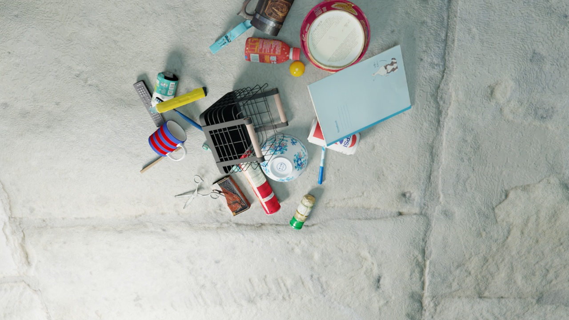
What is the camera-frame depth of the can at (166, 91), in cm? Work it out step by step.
Edges: (163, 71), (155, 106)
Actual size parallel to the image plane: about 9.8 cm
Size in the image = sqrt((163 - 155)^2 + (106 - 71)^2) = 36 px
Focal length: about 410 px
Depth = focal length * actual size / size in the image = 410 * 9.8 / 36 = 111.6 cm
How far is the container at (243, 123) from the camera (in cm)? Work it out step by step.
Edges: (207, 141), (285, 114)
Actual size parallel to the image plane: about 21.1 cm
Size in the image = sqrt((285 - 207)^2 + (141 - 114)^2) = 83 px
Depth = focal length * actual size / size in the image = 410 * 21.1 / 83 = 104.2 cm
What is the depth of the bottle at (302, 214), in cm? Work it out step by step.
Edges: (311, 195), (293, 228)
Actual size parallel to the image plane: about 11.4 cm
Size in the image = sqrt((311 - 293)^2 + (228 - 195)^2) = 38 px
Depth = focal length * actual size / size in the image = 410 * 11.4 / 38 = 123.0 cm
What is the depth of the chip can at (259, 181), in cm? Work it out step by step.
Edges: (243, 154), (275, 212)
Actual size parallel to the image plane: about 19.6 cm
Size in the image = sqrt((275 - 243)^2 + (212 - 154)^2) = 66 px
Depth = focal length * actual size / size in the image = 410 * 19.6 / 66 = 121.8 cm
